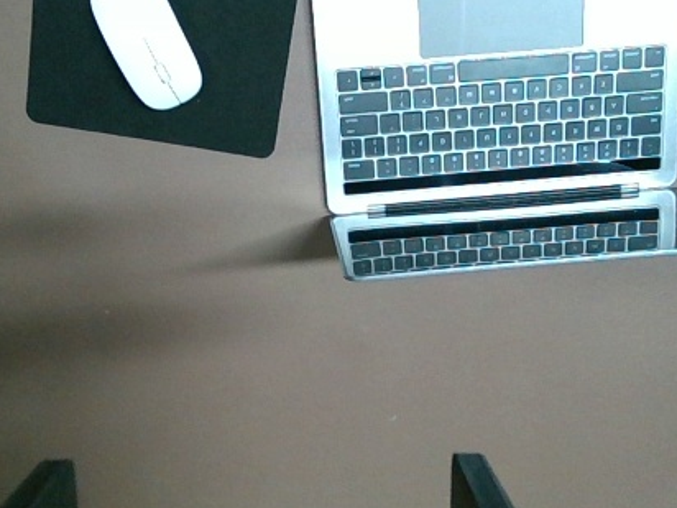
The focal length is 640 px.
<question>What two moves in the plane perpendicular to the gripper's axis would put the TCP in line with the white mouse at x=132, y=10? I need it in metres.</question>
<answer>Move the gripper 0.12 metres to the left and 0.20 metres up.</answer>
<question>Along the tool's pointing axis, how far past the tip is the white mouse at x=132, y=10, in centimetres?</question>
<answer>34 centimetres along the approach axis.</answer>
